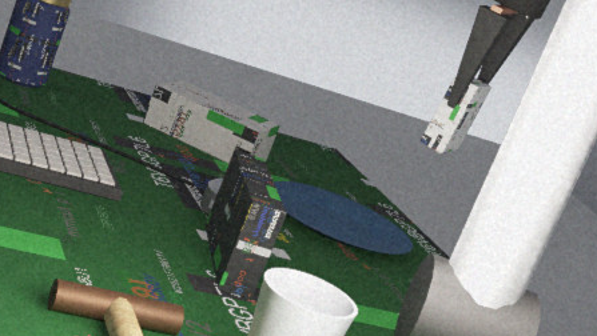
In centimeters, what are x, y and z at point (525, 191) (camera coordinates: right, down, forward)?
(15.9, 1.6, 74.7)

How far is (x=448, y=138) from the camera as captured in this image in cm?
111.8

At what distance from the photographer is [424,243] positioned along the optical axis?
4.854ft

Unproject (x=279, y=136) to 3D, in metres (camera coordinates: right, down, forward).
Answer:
(-0.031, -0.052, 1.753)

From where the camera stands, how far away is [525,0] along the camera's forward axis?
1073 mm

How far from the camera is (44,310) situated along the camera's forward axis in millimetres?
854

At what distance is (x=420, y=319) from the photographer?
0.758 metres

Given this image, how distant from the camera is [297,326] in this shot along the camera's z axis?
793mm

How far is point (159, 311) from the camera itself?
2.890 ft

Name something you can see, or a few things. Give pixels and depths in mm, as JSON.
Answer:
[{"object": "plate", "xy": [342, 219], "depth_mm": 1420}]

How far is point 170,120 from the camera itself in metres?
1.493
